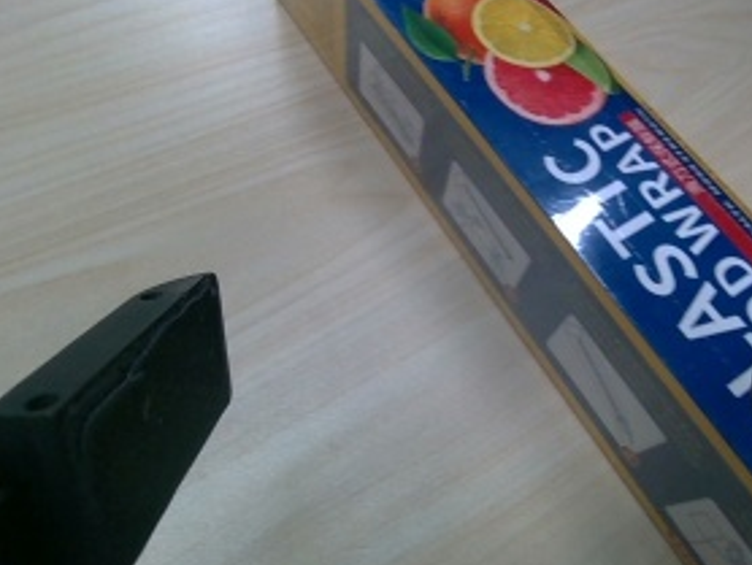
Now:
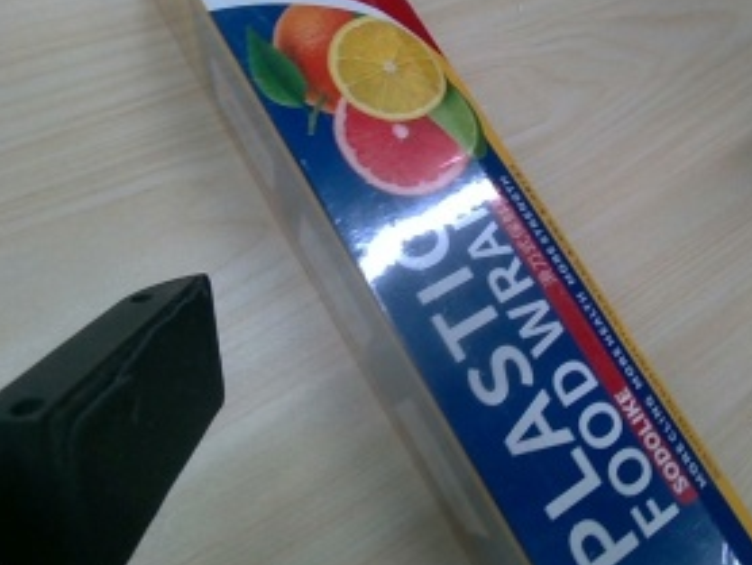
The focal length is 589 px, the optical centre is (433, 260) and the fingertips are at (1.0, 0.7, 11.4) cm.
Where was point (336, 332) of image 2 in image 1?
[478, 286]
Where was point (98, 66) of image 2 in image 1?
[253, 75]
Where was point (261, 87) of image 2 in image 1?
[418, 47]
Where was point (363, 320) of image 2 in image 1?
[519, 247]
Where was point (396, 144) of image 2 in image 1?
[540, 85]
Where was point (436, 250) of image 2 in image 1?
[589, 167]
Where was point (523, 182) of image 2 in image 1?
[655, 115]
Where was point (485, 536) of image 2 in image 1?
[662, 442]
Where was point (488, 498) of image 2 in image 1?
[669, 379]
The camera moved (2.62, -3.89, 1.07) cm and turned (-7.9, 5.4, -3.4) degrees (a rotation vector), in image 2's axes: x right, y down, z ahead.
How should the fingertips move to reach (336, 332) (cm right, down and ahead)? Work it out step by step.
Match in image 1: (478, 286)
Lens distortion: small
With the camera's turn undone = (478, 286) rotated by (7.9, -5.4, 3.4) degrees = (423, 206)
Parallax in y = 206 - 332 = -126 px
Pixels from centre = 206 - 260 = -54 px
Depth = (focal length * move down - pixels from centre * move ahead) / parallax = (589 * (-3.89) - (-54) * 1.07) / (-126) = (-2291.21 - (-57.78)) / (-126) = -2233.43 / (-126) = 17.7 cm
Right of the camera = (x - centre x) * depth / focal length = (336 - 433) * 17.7 / 589 = -2.9 cm
Down from the camera = (y - centre y) * depth / focal length = (332 - 260) * 17.7 / 589 = 2.2 cm
Offset = (right, down, depth) - fingertips = (-2.9, 2.2, 17.7) - (1.0, 0.7, 11.4) = (-3.9, 1.5, 6.3) cm
Is that point where the fingertips would close? no
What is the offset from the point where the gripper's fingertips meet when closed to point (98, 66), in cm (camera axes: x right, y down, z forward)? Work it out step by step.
Match in image 1: (253, 75)
Lens distortion: small
With the camera's turn undone = (253, 75) rotated by (7.9, -5.4, 3.4) degrees = (193, -41)
Parallax in y = -41 - 66 = -107 px
Pixels from centre = -41 - 260 = -301 px
Depth = (focal length * move down - pixels from centre * move ahead) / parallax = (589 * (-3.89) - (-301) * 1.07) / (-107) = (-2291.21 - (-322.07)) / (-107) = -1969.14 / (-107) = 18.4 cm
Right of the camera = (x - centre x) * depth / focal length = (98 - 433) * 18.4 / 589 = -10.5 cm
Down from the camera = (y - centre y) * depth / focal length = (66 - 260) * 18.4 / 589 = -6.1 cm
Offset = (right, down, depth) - fingertips = (-10.5, -6.1, 18.4) - (1.0, 0.7, 11.4) = (-11.5, -6.8, 7.0) cm
Is that point where the fingertips would close? no
